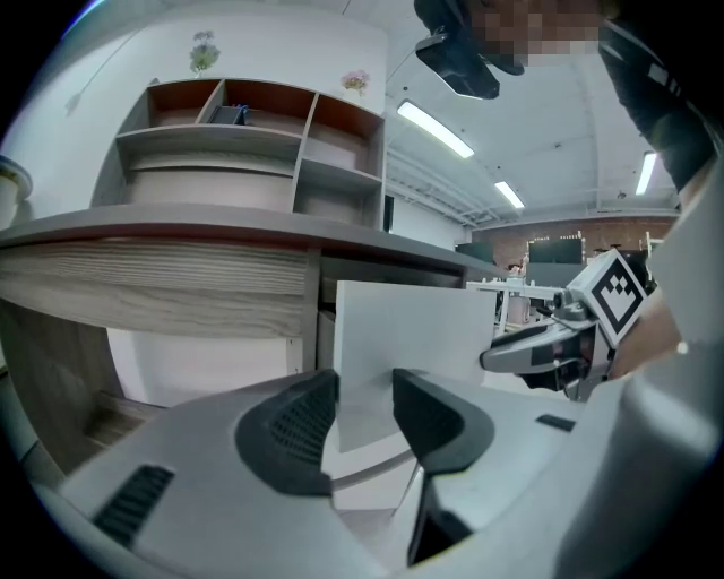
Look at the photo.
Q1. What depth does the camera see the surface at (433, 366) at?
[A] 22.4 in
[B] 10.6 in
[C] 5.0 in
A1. C

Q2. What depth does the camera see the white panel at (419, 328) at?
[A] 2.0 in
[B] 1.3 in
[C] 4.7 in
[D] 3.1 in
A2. C

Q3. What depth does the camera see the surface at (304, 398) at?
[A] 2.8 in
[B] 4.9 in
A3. A

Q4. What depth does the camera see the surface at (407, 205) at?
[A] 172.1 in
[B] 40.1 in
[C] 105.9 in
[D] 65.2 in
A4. C

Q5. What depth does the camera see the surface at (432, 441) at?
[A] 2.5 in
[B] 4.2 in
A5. A

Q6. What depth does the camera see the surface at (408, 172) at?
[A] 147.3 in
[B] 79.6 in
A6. B

